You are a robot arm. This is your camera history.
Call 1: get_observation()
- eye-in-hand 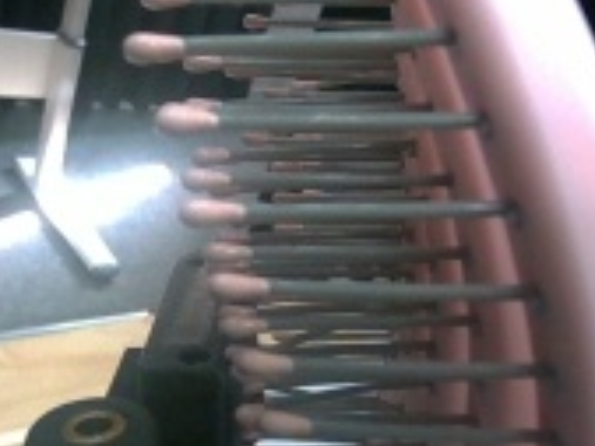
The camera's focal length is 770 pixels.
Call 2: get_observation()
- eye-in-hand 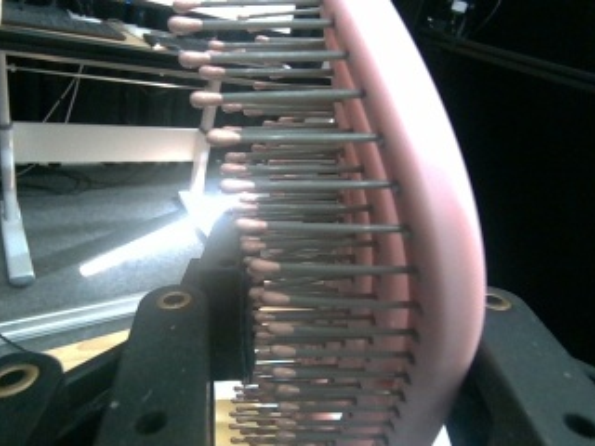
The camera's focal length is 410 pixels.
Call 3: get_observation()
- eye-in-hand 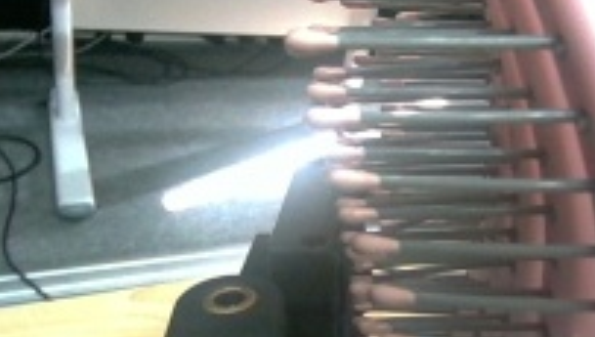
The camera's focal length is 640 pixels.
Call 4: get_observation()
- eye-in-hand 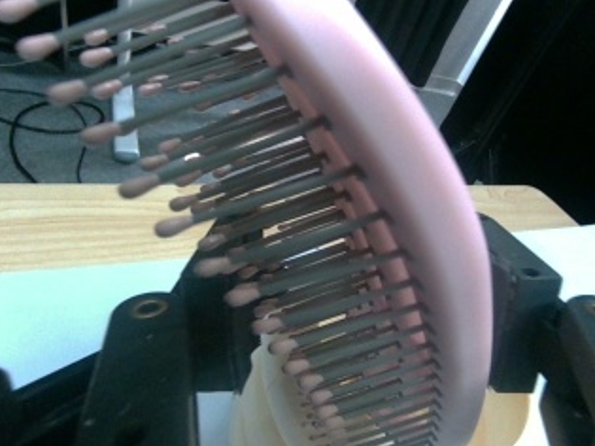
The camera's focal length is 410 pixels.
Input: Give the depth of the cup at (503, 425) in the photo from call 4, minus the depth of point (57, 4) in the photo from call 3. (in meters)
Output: -1.29 metres
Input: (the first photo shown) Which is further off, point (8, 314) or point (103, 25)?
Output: Point (103, 25)
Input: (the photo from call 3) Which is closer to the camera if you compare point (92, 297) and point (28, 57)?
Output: Point (92, 297)
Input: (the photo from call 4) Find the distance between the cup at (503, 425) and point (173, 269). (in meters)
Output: Roughly 0.19 metres
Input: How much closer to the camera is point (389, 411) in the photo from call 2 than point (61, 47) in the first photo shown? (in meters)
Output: 1.60 metres
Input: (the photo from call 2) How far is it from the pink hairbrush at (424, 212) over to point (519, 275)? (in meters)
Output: Roughly 1.32 metres
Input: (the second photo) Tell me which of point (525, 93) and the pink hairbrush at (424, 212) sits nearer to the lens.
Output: The pink hairbrush at (424, 212)
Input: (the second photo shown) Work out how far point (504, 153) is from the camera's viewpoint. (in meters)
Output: Roughly 1.21 metres
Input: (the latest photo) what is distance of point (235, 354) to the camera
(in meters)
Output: Roughly 0.08 metres
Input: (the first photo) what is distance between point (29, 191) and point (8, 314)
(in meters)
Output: Roughly 0.48 metres
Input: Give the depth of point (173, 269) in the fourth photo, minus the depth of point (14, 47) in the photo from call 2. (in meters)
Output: -0.51 metres
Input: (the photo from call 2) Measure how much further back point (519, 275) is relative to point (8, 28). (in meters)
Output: Roughly 0.46 metres
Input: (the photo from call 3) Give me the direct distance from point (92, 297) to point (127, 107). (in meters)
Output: Roughly 1.40 metres
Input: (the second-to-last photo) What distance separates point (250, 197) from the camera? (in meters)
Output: Roughly 1.49 metres
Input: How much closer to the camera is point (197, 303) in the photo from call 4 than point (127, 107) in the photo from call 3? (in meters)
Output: 1.65 metres
